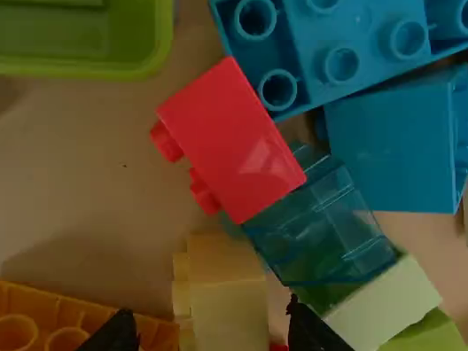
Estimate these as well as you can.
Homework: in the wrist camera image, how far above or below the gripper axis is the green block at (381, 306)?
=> 0.8 cm up
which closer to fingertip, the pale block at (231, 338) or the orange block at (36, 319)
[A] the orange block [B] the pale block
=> [B]
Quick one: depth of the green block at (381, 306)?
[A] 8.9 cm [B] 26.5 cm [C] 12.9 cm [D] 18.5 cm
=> [A]
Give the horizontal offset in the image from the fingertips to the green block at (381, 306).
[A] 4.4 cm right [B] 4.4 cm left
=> [A]
